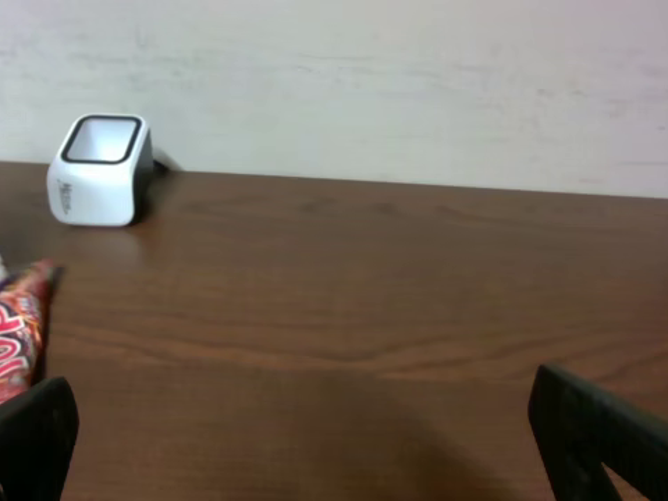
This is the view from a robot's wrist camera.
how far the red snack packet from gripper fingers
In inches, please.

11.3in.

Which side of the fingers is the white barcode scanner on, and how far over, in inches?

Left by 7.8in.

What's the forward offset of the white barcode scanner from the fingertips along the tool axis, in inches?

14.8in.

